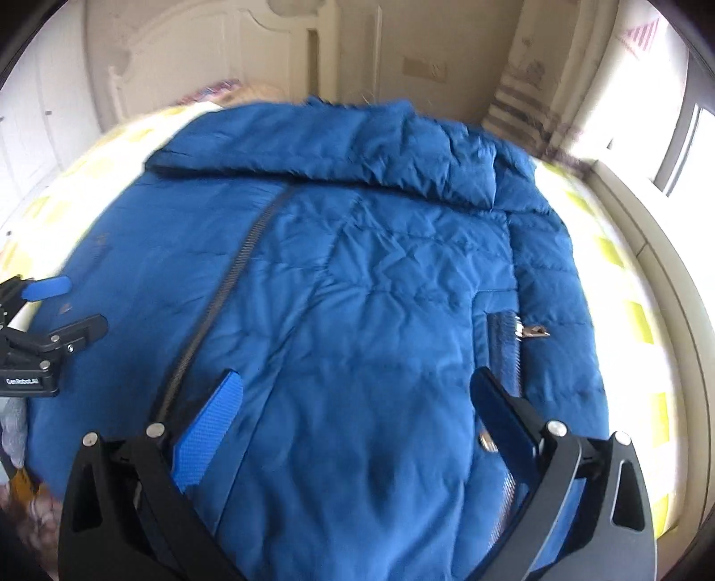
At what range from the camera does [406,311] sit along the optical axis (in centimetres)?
16.6

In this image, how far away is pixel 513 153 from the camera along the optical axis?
278mm

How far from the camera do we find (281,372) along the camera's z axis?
14.0 cm

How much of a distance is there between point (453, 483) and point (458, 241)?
0.170 metres

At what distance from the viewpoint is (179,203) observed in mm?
247

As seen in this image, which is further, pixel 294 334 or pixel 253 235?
pixel 253 235

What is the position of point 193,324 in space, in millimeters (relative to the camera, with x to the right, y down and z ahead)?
(-104, 19, 154)

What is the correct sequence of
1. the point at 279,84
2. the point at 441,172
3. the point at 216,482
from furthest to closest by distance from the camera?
1. the point at 279,84
2. the point at 441,172
3. the point at 216,482

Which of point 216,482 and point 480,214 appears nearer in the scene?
point 216,482

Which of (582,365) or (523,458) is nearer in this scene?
(523,458)

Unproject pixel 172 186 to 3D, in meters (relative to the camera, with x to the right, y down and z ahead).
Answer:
(-0.235, -0.139, 0.275)

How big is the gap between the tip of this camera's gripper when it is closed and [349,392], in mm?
15

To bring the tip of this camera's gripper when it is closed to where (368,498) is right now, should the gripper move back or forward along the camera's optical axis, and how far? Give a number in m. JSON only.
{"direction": "back", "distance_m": 0.029}

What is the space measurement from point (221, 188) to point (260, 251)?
127 millimetres

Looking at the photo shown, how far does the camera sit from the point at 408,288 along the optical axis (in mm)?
177

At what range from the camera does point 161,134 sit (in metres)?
0.359

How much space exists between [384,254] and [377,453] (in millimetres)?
132

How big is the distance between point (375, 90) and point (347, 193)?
3.294ft

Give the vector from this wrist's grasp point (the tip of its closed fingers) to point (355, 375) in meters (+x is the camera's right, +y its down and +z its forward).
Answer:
(-0.002, 0.006, 0.012)

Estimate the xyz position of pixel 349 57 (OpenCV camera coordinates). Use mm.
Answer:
(-28, -958, 806)

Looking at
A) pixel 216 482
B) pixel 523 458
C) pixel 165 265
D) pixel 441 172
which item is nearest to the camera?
pixel 523 458

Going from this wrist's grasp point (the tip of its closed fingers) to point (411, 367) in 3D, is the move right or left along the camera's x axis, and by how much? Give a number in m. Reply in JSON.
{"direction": "right", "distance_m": 0.029}

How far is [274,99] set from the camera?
2.928 feet

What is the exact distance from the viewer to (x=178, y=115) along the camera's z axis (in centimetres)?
39.7

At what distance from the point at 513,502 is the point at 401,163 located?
268mm

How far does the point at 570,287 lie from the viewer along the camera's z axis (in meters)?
0.178

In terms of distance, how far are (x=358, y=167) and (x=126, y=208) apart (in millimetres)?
302
